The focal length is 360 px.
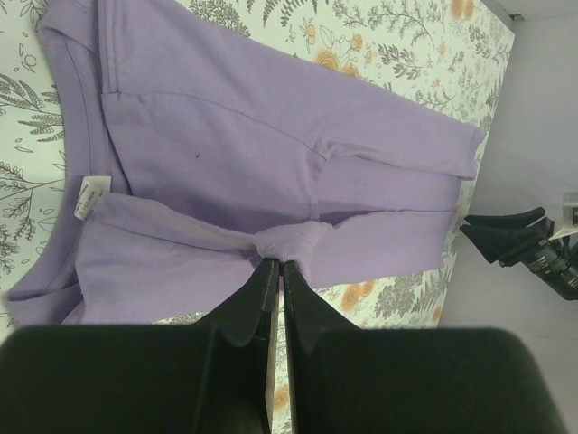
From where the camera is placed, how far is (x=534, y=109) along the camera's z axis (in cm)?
67.9

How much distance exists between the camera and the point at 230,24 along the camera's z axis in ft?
0.945

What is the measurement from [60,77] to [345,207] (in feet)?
1.078

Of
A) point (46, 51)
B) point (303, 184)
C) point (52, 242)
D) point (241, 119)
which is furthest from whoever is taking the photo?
point (303, 184)

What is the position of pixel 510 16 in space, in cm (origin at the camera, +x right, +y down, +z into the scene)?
(43.7, -38.8, 66.9)

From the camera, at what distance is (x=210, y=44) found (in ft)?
0.910

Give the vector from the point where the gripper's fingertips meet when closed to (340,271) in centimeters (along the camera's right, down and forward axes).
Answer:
(8.0, 5.1, 33.0)

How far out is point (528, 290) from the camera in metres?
0.701

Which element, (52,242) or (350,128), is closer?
(52,242)

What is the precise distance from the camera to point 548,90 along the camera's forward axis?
663 mm

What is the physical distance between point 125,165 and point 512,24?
2.516 ft

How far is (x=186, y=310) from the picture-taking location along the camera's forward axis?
325 mm

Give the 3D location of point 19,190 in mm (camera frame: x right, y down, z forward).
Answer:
(-168, -19, 223)

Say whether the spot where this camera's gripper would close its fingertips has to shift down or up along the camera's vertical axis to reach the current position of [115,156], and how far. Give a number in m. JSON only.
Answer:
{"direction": "up", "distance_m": 0.063}

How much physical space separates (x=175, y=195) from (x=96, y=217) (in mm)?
62

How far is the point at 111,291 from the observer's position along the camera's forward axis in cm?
26.7

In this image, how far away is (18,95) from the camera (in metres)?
0.211

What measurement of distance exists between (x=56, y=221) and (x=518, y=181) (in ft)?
2.573

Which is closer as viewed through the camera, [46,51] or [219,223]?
[46,51]

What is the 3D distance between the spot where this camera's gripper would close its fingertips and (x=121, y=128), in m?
0.170

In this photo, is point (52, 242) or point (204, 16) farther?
point (204, 16)

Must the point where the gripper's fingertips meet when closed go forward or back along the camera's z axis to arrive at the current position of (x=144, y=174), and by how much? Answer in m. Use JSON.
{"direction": "forward", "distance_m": 0.117}

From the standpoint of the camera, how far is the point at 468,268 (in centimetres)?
77.6

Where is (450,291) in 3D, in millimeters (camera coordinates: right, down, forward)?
(387, 164, 810)

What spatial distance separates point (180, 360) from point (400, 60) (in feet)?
1.638

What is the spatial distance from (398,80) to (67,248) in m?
0.422

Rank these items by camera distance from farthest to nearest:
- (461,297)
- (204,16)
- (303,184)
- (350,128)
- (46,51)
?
(461,297) → (350,128) → (303,184) → (204,16) → (46,51)
